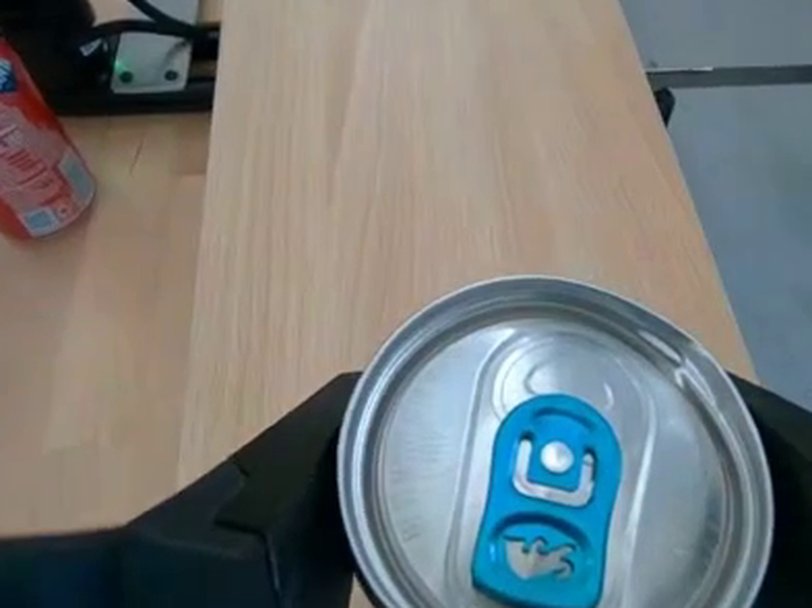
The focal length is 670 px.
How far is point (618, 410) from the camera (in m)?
0.079
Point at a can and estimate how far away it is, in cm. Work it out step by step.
Location: (556, 497)
Endpoints: (337, 476), (767, 476)
Apparent size = 767 − 337 = 430 px
Actual size ≈ 4.8 cm
Depth = focal length × actual size ÷ apparent size = 670 × 4.8 ÷ 430 = 7.5 cm
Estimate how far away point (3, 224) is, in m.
0.399
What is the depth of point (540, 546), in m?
0.070
